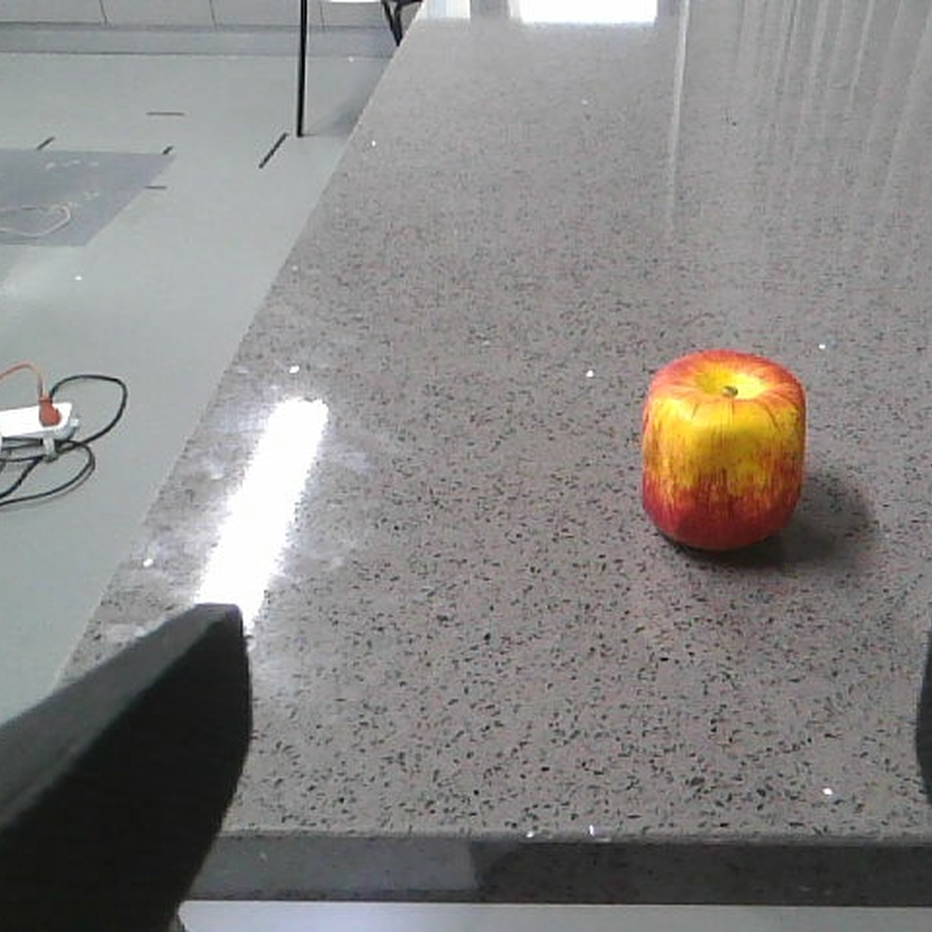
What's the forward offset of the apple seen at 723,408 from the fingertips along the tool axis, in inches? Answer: Estimated 8.8 inches.
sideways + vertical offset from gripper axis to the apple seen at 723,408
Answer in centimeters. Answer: Move 5.0 centimeters right and 4.4 centimeters down.
